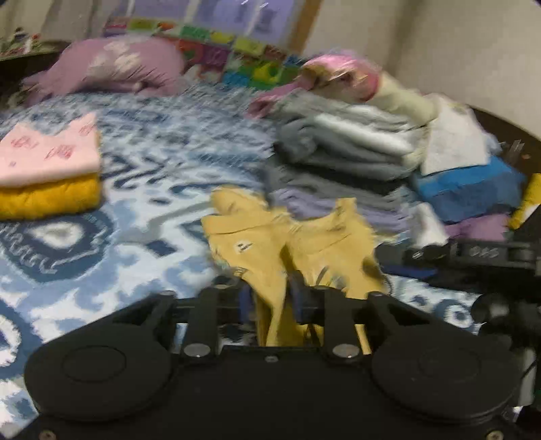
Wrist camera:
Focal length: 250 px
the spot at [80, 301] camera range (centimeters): 16.0
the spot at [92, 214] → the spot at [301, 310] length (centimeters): 27.7
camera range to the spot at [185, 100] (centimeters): 94.5
